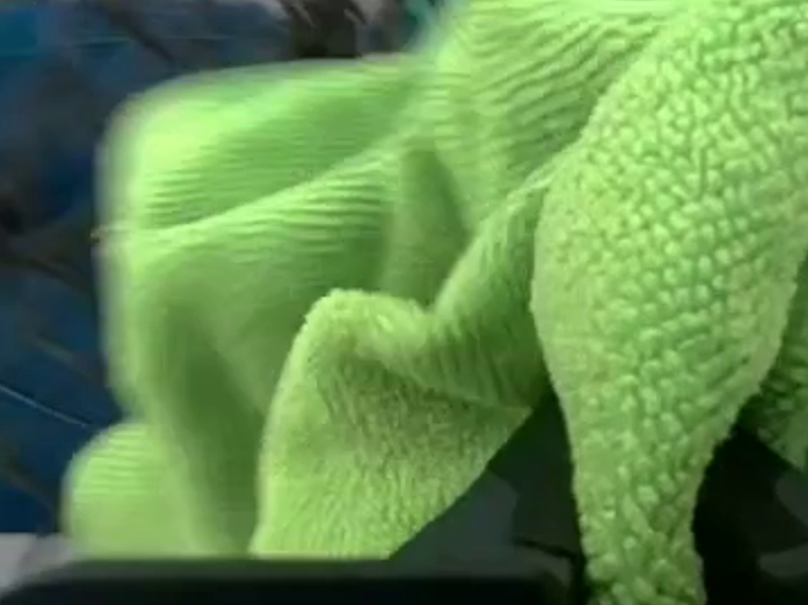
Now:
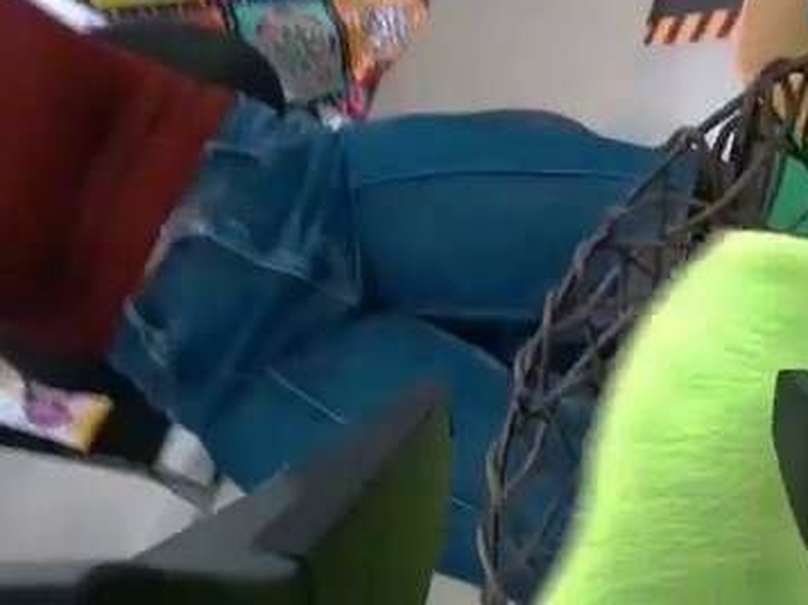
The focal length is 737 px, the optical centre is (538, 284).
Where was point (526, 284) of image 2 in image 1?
hidden
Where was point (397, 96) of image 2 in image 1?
hidden
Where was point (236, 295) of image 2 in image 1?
out of view
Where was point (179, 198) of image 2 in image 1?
out of view
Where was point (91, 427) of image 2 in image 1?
out of view
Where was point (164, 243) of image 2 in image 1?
out of view
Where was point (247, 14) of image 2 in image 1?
out of view
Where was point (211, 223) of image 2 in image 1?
out of view
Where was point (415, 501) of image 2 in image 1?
on the gripper
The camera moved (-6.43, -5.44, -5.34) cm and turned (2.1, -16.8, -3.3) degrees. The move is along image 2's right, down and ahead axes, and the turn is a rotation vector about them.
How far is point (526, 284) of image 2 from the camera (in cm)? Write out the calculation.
In image 1: hidden, so can't triangulate
Depth by eye ≈ 60.2 cm
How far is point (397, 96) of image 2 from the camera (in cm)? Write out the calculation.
In image 1: hidden, so can't triangulate
Depth by eye ≈ 211.8 cm
